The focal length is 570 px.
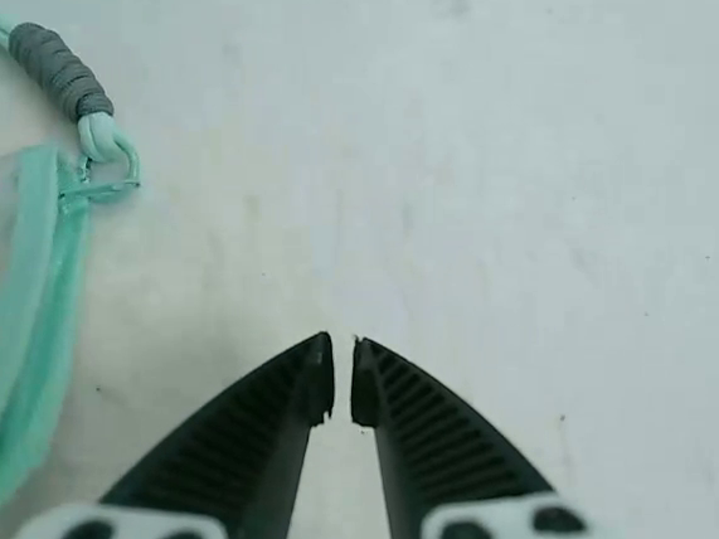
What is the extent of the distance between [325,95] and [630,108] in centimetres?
11.5

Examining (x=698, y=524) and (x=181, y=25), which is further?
(x=181, y=25)

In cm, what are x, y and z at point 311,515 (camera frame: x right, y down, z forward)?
(-1.4, 7.2, 16.8)

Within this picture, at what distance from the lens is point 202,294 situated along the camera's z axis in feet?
0.614

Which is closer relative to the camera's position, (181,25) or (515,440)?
(515,440)

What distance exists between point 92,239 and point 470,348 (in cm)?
13.0

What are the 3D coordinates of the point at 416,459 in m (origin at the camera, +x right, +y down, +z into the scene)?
(0.009, 0.031, 0.094)

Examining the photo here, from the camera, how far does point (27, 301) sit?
0.169 m

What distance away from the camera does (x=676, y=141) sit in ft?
0.686

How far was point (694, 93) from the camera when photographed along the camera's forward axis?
216mm

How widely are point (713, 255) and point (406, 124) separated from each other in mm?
118

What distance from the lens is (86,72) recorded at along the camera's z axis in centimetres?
18.7

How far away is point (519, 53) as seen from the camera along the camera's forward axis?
219 mm

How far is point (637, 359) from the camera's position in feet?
0.604

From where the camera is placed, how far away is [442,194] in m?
0.200

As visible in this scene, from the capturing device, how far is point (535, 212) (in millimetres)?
199

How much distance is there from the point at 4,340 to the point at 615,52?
0.234 m

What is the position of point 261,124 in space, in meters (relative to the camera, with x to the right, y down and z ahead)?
(-0.036, -0.053, 0.207)

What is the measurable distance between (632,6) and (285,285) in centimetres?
18.0

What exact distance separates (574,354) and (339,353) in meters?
0.077

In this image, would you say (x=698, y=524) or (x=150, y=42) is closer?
(x=698, y=524)
